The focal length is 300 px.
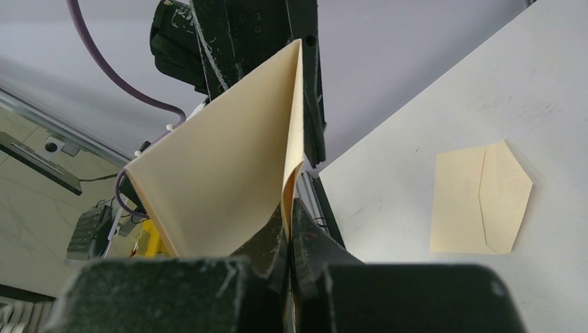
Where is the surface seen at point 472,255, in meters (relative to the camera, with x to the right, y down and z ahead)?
(0.296, 0.144, 0.494)

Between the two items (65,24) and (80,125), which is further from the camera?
(80,125)

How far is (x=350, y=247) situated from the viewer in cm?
67.5

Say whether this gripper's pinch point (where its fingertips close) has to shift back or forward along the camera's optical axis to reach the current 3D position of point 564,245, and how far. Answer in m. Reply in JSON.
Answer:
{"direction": "forward", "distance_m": 0.271}

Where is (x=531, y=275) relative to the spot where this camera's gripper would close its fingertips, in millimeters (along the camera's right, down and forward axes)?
(343, 135, 278)

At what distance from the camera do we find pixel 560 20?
0.62 meters

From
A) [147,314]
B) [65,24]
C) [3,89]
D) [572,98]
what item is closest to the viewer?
[147,314]

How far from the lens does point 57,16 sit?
0.59m

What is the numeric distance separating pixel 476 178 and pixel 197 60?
52.8 centimetres

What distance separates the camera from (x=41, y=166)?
0.63 m

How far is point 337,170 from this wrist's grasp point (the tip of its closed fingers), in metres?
0.71

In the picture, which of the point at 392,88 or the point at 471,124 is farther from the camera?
the point at 392,88

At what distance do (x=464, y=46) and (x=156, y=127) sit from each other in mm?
820

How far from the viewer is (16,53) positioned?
62.3cm

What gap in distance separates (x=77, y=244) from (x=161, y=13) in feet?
2.87

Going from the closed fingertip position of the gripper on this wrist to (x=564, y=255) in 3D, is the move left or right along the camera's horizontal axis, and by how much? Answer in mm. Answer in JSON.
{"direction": "right", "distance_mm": 379}

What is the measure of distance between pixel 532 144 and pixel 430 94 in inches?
11.24

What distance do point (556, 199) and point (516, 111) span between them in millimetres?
201

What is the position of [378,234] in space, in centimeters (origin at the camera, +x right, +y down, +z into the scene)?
(18.0, 13.9, 64.2)

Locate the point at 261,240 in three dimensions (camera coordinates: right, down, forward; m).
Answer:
(-0.010, 0.022, 0.091)

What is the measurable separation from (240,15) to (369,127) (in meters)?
0.72

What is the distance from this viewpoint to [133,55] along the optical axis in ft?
2.16

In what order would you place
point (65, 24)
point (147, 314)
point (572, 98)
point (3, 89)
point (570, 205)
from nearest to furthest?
point (147, 314) → point (570, 205) → point (572, 98) → point (65, 24) → point (3, 89)

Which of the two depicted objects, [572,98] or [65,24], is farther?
[65,24]

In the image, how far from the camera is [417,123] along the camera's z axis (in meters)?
0.73

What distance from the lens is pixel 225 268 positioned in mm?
33

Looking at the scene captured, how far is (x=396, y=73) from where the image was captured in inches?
30.71
